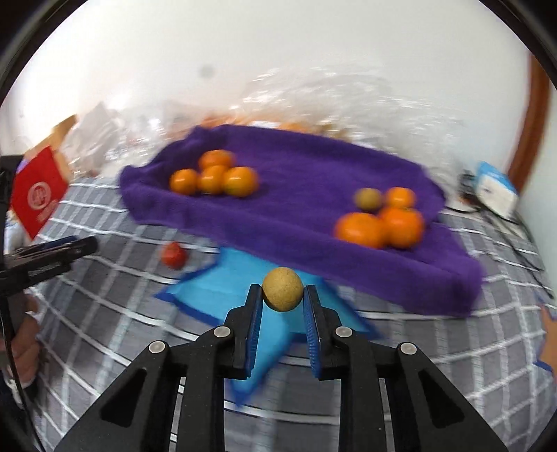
Any idea how far the small red fruit seen at (173, 255) is from the purple towel seen at (306, 174)? Answer: 19.3cm
which of the blue star-shaped mat seen at (230, 285) and the spot at pixel (386, 350) does the camera see from farther away Answer: The blue star-shaped mat seen at (230, 285)
At what distance from the camera does the purple towel seen at (306, 174) appear? Answer: 27.4cm
I want the one farther from the camera, the small round yellow-brown fruit seen at (282, 289) or the small red fruit seen at (173, 255). Answer: The small red fruit
Is the separation between the spot at pixel (330, 107) and the camera under 20cm? Answer: No
What depth would a depth sensor at the camera report for the spot at pixel (217, 336)? Answer: 7.3cm
How far off is the small round yellow-brown fruit seen at (282, 289) from the spot at pixel (330, 107)? Answer: 36.6cm
